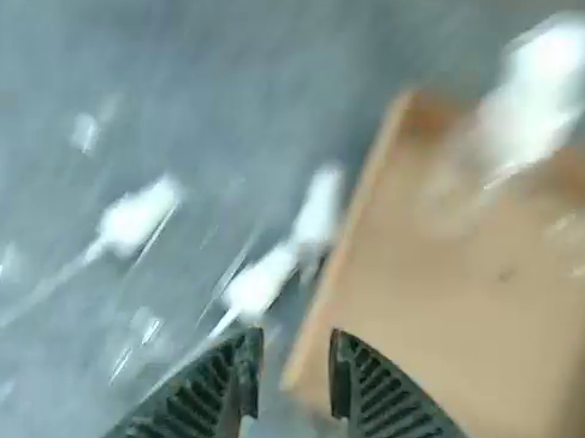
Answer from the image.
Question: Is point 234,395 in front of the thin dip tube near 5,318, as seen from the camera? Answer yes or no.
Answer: yes

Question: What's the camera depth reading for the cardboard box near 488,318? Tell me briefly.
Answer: Around 26.7 centimetres.

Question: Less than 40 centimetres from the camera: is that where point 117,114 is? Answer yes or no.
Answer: yes

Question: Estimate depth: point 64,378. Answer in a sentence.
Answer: I'd estimate 28.2 centimetres.

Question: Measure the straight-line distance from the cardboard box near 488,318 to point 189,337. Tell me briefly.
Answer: Somewhere around 15.2 centimetres.

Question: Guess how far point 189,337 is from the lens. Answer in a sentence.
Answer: It's roughly 28.0 centimetres from the lens.

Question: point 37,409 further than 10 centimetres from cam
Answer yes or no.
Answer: yes

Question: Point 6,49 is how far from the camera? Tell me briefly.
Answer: 31.3 centimetres.

